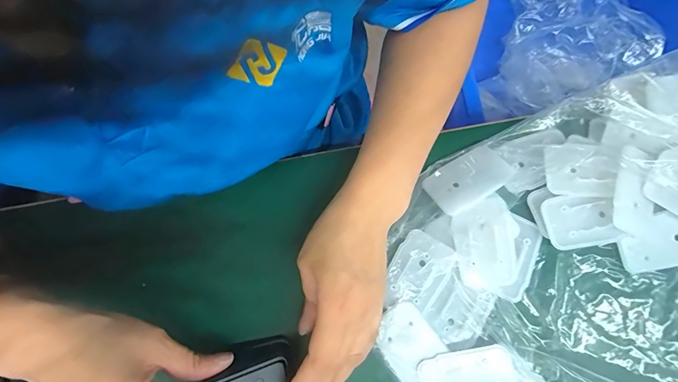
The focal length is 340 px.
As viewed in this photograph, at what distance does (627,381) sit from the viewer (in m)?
0.259

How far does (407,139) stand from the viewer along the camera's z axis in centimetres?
26.7

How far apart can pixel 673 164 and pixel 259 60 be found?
0.316 meters

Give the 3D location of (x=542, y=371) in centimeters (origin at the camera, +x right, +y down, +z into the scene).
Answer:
(15.6, 13.8, 26.1)

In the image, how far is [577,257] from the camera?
0.925ft

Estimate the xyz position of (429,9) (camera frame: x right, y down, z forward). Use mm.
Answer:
(64, -128, 241)

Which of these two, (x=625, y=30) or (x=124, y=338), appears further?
(x=625, y=30)

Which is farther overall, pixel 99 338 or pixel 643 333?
pixel 643 333

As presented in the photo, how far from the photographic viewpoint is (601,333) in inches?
10.80

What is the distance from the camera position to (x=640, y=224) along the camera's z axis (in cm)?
27.4

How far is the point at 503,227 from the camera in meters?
0.273

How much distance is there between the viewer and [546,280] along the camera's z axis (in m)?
0.281

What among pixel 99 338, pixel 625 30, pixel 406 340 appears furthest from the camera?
pixel 625 30

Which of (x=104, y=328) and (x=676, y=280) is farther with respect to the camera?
(x=676, y=280)

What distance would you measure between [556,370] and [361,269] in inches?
6.96

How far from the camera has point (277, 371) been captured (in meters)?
0.249

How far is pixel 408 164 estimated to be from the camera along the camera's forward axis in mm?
262

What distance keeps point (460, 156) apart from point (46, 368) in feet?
1.057

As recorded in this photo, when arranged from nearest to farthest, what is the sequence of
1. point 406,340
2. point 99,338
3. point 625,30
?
1. point 99,338
2. point 406,340
3. point 625,30

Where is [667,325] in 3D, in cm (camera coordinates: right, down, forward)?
(26.1, 10.7, 27.2)

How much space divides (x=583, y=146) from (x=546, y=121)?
36 millimetres

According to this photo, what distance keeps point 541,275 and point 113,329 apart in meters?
0.316

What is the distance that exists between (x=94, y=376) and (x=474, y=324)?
0.255 m
